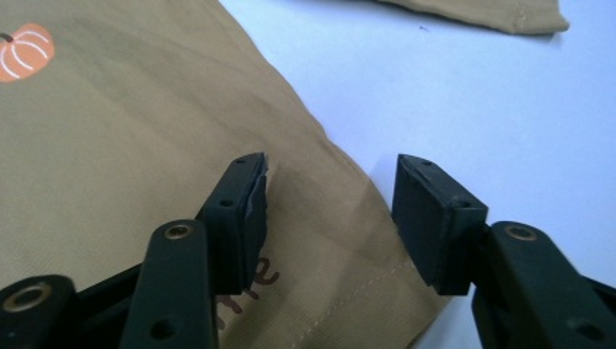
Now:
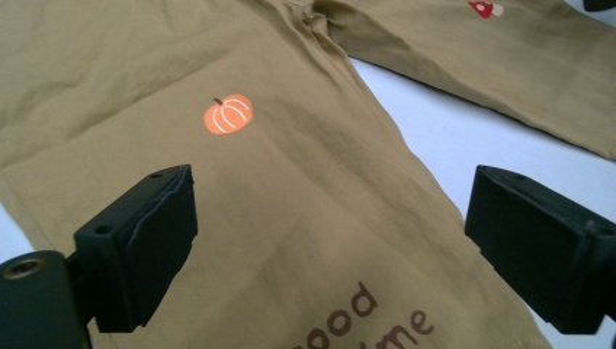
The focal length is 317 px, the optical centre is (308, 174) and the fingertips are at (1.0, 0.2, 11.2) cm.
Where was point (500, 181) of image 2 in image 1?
[409, 166]
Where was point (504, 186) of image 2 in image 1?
[409, 171]
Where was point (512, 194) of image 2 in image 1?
[412, 177]
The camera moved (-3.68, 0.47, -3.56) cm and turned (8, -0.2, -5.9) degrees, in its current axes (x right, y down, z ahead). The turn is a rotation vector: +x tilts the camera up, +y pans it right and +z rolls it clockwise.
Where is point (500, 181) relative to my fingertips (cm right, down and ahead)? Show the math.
Match in image 1: (409, 166)
Lens distortion: small
With the camera's turn undone = (409, 166) rotated by (-8, 0.2, 5.9) degrees = (409, 221)
Shift in x = 409 - 500 = -91 px
Pixels from centre = 409 - 308 = 101 px
Depth = (focal length * move right - pixels from centre * move ahead) / shift = (317 * (-3.68) - 101 * (-3.56)) / (-91) = (-1166.56 - (-359.56)) / (-91) = -807 / (-91) = 8.9 cm
Right of the camera = (x - centre x) * depth / focal length = (500 - 308) * 8.9 / 317 = 5.4 cm
Down from the camera = (y - centre y) * depth / focal length = (181 - 174) * 8.9 / 317 = 0.2 cm
Offset = (right, down, depth) - fingertips = (5.4, 0.2, 8.9) - (1.0, 0.2, 11.2) = (4.4, 0.0, -2.3) cm
If I closed now, would that point be between the fingertips? maybe
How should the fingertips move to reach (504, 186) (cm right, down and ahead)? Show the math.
Match in image 1: (409, 171)
Lens distortion: small
With the camera's turn undone = (409, 171) rotated by (-8, 0.2, 5.9) degrees = (409, 226)
Shift in x = 409 - 504 = -95 px
Pixels from centre = 409 - 308 = 101 px
Depth = (focal length * move right - pixels from centre * move ahead) / shift = (317 * (-3.68) - 101 * (-3.56)) / (-95) = (-1166.56 - (-359.56)) / (-95) = -807 / (-95) = 8.5 cm
Right of the camera = (x - centre x) * depth / focal length = (504 - 308) * 8.5 / 317 = 5.3 cm
Down from the camera = (y - centre y) * depth / focal length = (186 - 174) * 8.5 / 317 = 0.3 cm
Offset = (right, down, depth) - fingertips = (5.3, 0.3, 8.5) - (1.0, 0.2, 11.2) = (4.3, 0.1, -2.7) cm
If I closed now, would that point be between the fingertips? maybe
